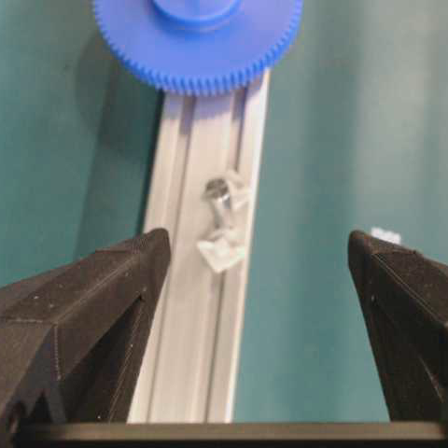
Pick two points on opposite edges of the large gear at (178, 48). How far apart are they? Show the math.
Real span ≈ 9.4 cm
Endpoints: (110, 48), (287, 48)
Span in the image = 287 - 110 = 177 px
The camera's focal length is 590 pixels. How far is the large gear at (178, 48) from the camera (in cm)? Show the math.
Depth = focal length * real span / span in the image = 590 * 9.4 / 177 = 31.3 cm
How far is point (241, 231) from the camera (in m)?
0.308
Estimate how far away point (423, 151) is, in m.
0.346
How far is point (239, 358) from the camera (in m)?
0.310
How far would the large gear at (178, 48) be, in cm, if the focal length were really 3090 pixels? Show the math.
Depth = focal length * real span / span in the image = 3090 * 9.4 / 177 = 164.1 cm
